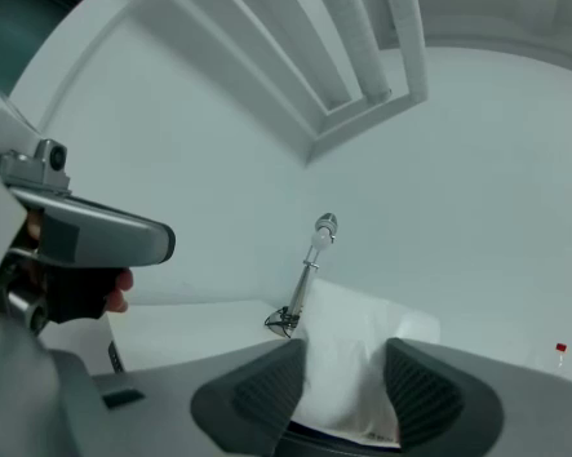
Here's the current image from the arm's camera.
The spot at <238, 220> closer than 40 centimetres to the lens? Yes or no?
no
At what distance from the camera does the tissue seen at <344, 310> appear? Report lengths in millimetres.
109 millimetres
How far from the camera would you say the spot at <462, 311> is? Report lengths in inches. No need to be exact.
16 inches
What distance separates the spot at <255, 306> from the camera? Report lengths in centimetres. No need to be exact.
77 centimetres
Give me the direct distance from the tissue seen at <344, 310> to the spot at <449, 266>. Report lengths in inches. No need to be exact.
24 inches
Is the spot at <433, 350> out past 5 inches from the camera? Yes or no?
no
